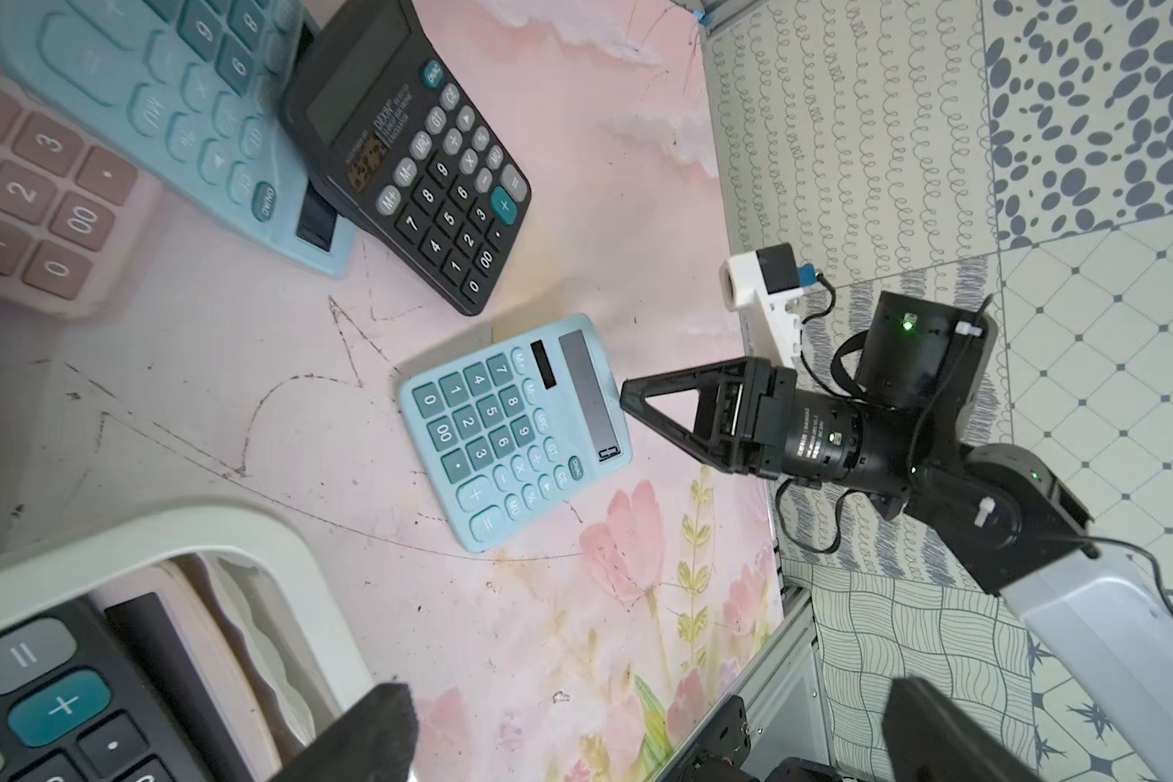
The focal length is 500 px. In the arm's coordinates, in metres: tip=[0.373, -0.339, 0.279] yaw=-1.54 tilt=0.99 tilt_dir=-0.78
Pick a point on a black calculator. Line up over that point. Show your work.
Black calculator: at (414, 166)
Going straight down, the gripper lands at: (289, 577)
Error right in the picture ≈ 0.033 m
Error up in the picture ≈ 0.220 m
Picture right, in the arm's axes = (cos(yaw), sin(yaw)) = (cos(-1.54), sin(-1.54)) = (0.031, -1.000)
Picture up, in the arm's axes = (-sin(yaw), cos(yaw)) = (1.000, 0.031)
Move = error right × picture right + error up × picture up = 0.033 × (0.031, -1.000) + 0.220 × (1.000, 0.031) = (0.221, -0.026) m
New position = tip + move = (0.373, -0.339) + (0.221, -0.026) = (0.594, -0.365) m
Length of the move = √(0.221² + (-0.026)²) = 0.223 m
Lined up before moving (within 0.02 m)? 0.223 ≥ 0.02, so no
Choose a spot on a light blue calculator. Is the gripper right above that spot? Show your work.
Light blue calculator: at (513, 414)
Going straight down, the gripper lands at: (289, 577)
Error right in the picture ≈ 0.120 m
Error up in the picture ≈ 0.096 m
Picture right, in the arm's axes = (cos(yaw), sin(yaw)) = (cos(-1.54), sin(-1.54)) = (0.031, -1.000)
Picture up, in the arm's axes = (-sin(yaw), cos(yaw)) = (1.000, 0.031)
Move = error right × picture right + error up × picture up = 0.120 × (0.031, -1.000) + 0.096 × (1.000, 0.031) = (0.100, -0.117) m
New position = tip + move = (0.373, -0.339) + (0.100, -0.117) = (0.473, -0.456) m
Length of the move = √(0.100² + (-0.117)²) = 0.154 m
Lined up (within 0.02 m)? 0.154 ≥ 0.02, so no
